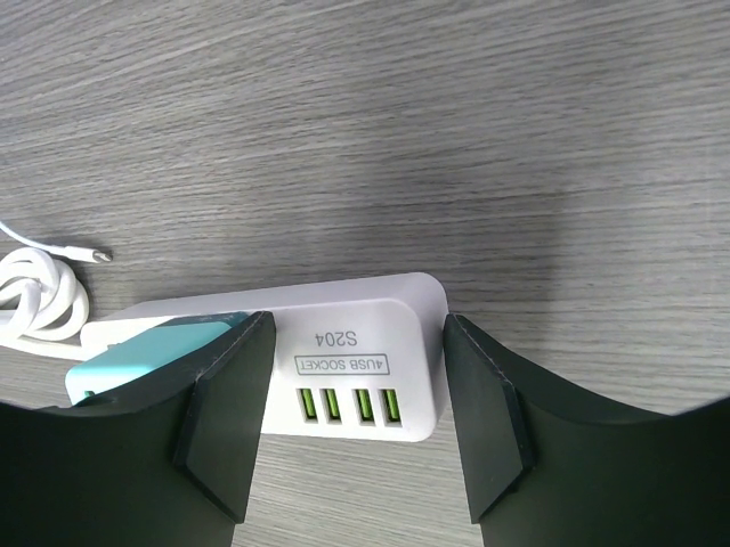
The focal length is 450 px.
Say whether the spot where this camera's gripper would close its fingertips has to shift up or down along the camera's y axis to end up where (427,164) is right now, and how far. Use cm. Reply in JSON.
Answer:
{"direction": "up", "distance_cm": 5.4}

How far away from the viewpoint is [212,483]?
0.301ft

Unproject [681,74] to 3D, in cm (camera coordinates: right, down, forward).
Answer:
(8.4, -5.3, 11.8)

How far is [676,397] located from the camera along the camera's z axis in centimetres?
13.7

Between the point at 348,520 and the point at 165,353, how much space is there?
129 millimetres

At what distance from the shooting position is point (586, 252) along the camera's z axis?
5.40 inches

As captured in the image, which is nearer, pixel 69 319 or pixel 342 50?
pixel 342 50

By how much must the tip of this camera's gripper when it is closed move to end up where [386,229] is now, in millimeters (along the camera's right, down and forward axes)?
(10, -34, 11)

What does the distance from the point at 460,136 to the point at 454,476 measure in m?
0.128

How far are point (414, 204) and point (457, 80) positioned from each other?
4.2 centimetres

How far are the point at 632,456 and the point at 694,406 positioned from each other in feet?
0.383

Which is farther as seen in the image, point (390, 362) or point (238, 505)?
point (390, 362)

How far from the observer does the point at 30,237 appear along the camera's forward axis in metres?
0.240

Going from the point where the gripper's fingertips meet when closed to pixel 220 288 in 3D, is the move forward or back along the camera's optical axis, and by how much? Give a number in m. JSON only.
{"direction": "forward", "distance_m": 0.048}

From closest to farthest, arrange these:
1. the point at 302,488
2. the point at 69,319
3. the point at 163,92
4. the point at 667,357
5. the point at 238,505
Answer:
the point at 238,505
the point at 667,357
the point at 163,92
the point at 302,488
the point at 69,319

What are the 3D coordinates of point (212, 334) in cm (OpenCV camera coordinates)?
(-4.6, 1.8, 13.3)

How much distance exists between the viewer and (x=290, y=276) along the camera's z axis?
0.595 feet

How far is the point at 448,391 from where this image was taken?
0.492 ft

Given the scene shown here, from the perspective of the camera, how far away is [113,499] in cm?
6.1

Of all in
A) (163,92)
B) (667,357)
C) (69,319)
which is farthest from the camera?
(69,319)

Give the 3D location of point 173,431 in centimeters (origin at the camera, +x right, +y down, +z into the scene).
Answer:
(-3.2, 2.7, 7.5)

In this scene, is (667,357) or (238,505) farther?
(667,357)

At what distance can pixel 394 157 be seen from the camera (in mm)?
153

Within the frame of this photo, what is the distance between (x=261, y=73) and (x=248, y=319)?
3.63 inches

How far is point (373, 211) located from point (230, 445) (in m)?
0.091

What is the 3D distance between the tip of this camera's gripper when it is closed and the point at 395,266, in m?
0.028

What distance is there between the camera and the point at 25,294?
0.703 feet
